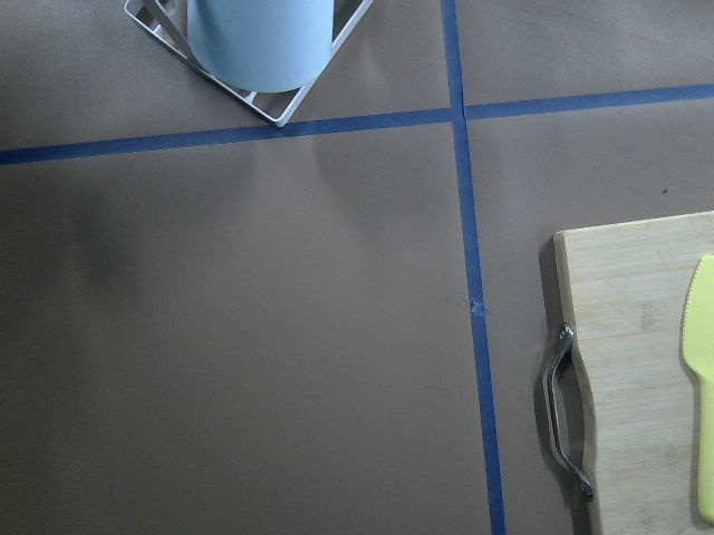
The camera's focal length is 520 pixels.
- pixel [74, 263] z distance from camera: 35.6 cm
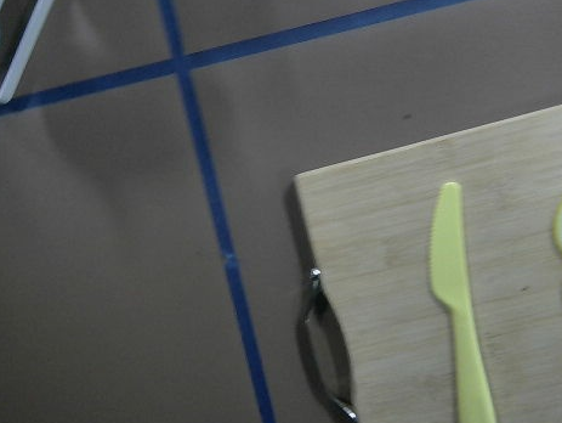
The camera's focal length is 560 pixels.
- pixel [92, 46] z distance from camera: 37.6 cm
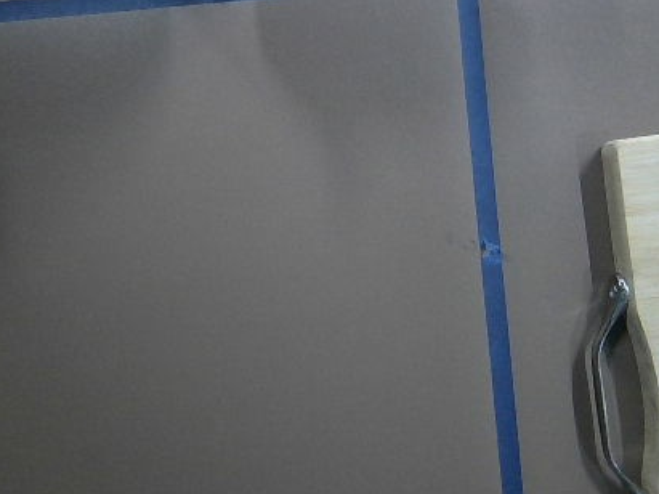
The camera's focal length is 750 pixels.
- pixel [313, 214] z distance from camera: 35.4 cm
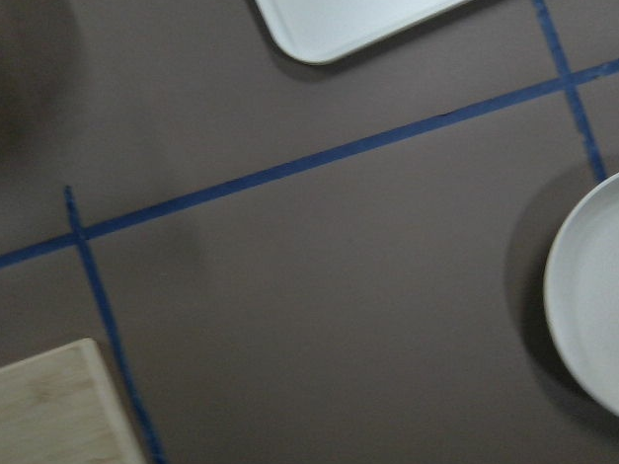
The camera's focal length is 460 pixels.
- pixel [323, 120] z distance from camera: 37.0 cm
